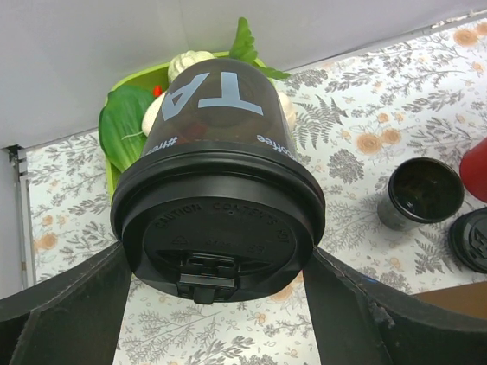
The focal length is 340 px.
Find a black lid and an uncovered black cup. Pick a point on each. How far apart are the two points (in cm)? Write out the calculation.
Black lid: at (476, 233), depth ≈ 47.3 cm
Uncovered black cup: at (424, 194), depth ≈ 48.3 cm
Difference in the image plane ≈ 8.9 cm
Depth difference = 48.3 − 47.3 = 1.0 cm
Straight-line distance = √(difference in the image plane² + depth difference²) = √(8.9² + 1.0²) = 9.0 cm
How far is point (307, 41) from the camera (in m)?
0.61
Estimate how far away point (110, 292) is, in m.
0.12
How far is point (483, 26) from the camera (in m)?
0.62
